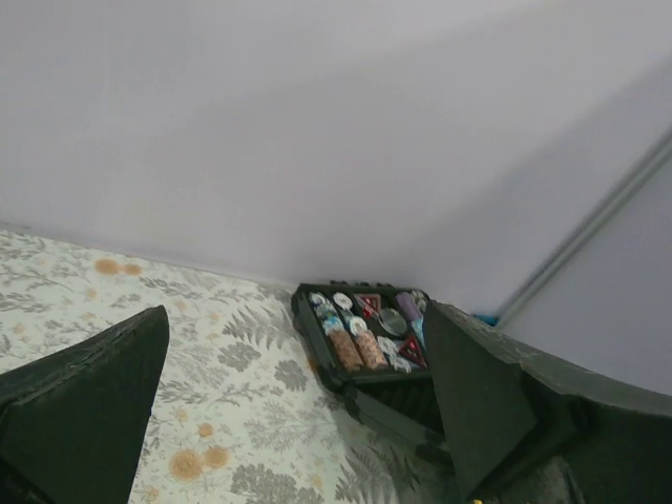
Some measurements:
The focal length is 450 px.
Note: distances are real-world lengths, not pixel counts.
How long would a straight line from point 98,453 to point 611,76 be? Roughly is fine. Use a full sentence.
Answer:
Measured point to point, point 98,453 and point 611,76 are 93 centimetres apart.
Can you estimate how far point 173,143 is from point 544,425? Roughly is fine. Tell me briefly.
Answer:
The 3D distance between point 544,425 and point 173,143 comes to 68 centimetres.
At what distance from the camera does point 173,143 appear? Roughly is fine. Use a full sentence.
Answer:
From the look of it, point 173,143 is 66 centimetres from the camera.
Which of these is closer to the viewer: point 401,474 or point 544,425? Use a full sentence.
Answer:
Between point 401,474 and point 544,425, the lens is nearest to point 544,425.
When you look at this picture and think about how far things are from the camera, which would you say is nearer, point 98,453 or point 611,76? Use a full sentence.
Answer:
Looking at point 98,453 and point 611,76, what sits nearer the lens is point 98,453.
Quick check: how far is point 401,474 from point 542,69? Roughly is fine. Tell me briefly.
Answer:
The distance from point 401,474 to point 542,69 is 67 centimetres.
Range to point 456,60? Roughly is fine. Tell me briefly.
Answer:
The distance from the camera to point 456,60 is 70 centimetres.
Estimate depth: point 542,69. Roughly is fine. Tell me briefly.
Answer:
The depth at point 542,69 is 75 centimetres.
